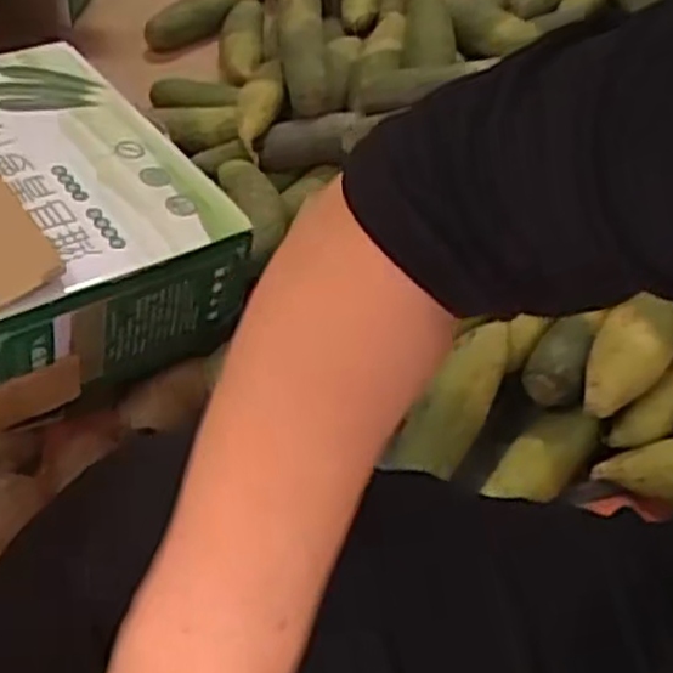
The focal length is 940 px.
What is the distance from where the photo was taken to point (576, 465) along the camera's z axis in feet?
2.896

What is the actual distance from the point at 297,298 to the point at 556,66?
11.2 centimetres

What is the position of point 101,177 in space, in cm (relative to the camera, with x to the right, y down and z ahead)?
(-21.2, -14.3, 81.6)

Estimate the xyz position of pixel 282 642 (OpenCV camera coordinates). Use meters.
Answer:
(-0.018, 0.098, 0.306)

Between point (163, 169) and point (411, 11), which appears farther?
point (411, 11)

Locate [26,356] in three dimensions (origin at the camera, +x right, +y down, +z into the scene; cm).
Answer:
(-24.4, 1.6, 71.2)

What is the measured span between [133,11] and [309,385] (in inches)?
48.48

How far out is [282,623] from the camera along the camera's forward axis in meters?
0.307

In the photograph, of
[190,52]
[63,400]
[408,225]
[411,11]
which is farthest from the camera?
[190,52]

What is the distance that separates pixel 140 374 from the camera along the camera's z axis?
0.847 meters

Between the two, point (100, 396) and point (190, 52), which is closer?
point (100, 396)

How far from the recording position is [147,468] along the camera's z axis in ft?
1.338

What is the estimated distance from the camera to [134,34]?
4.516 ft

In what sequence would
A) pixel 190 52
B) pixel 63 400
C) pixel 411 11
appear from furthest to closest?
pixel 190 52
pixel 411 11
pixel 63 400

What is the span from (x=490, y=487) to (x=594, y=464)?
93mm

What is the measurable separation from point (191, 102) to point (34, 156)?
1.136ft

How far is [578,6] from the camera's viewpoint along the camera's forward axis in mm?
1359

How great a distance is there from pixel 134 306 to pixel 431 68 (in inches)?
18.57

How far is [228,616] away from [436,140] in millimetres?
173

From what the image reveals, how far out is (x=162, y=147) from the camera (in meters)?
0.872

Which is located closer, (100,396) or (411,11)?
(100,396)

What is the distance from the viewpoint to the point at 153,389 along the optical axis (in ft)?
2.784

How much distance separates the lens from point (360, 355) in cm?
32.0
